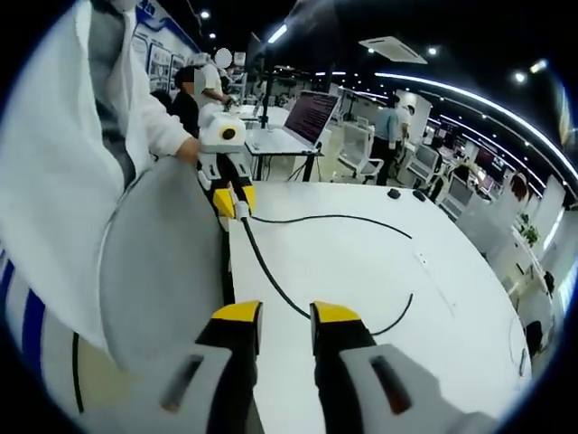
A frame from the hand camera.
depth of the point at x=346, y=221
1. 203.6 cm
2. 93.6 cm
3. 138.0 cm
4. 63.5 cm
4. 63.5 cm
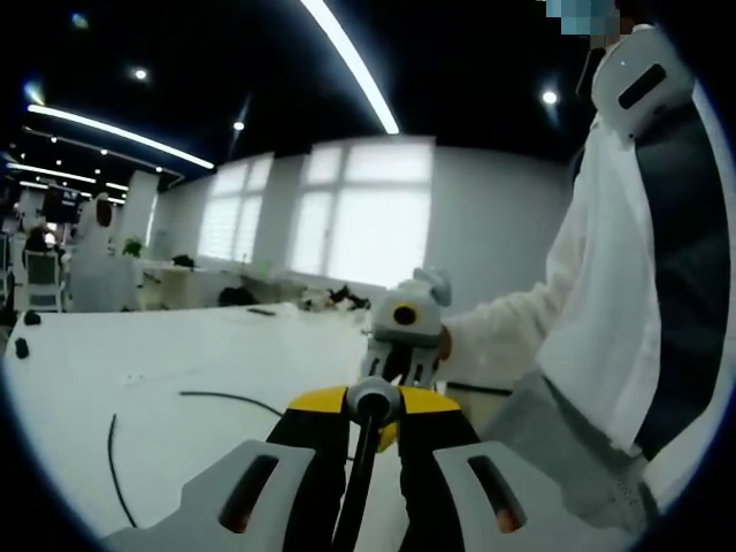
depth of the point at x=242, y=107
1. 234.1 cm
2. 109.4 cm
1. 234.1 cm
